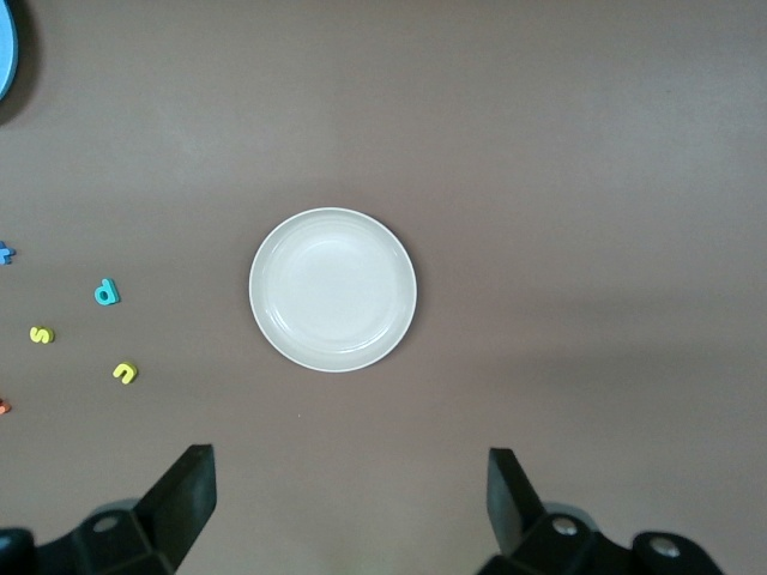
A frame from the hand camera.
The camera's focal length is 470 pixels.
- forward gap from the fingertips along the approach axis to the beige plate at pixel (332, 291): 40.6 centimeters
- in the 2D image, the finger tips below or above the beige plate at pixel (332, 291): Below
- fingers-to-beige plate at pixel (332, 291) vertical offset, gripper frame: Up 1.0 centimeters
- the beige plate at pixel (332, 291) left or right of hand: Left
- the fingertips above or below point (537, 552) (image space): Above
